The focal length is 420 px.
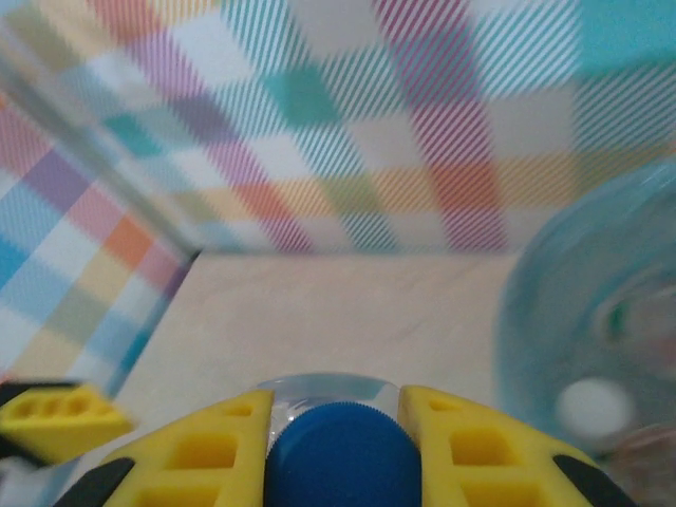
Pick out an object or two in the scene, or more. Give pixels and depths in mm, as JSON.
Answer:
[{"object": "blue cap", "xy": [340, 465], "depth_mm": 75}]

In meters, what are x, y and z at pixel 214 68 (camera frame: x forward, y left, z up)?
(0.535, 0.153, 0.242)

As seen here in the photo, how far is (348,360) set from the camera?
61.6cm

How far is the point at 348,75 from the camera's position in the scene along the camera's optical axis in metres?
0.485

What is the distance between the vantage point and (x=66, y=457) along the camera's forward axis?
0.237 meters

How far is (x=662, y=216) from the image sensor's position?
297mm

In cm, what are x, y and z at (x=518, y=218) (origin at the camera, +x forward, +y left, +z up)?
(58.0, -25.9, 5.2)

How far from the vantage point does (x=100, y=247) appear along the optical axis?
0.802 metres

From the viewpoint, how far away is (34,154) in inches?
27.54

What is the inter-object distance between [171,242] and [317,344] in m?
0.475

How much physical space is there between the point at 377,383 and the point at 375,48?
0.421 m

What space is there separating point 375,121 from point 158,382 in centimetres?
58.3

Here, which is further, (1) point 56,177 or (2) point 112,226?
(2) point 112,226

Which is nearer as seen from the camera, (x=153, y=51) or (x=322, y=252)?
(x=153, y=51)

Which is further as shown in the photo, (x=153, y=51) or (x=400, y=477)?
(x=153, y=51)

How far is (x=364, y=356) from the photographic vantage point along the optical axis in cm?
60.9

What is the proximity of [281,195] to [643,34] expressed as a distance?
51.1 centimetres

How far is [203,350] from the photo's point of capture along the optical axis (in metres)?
0.748
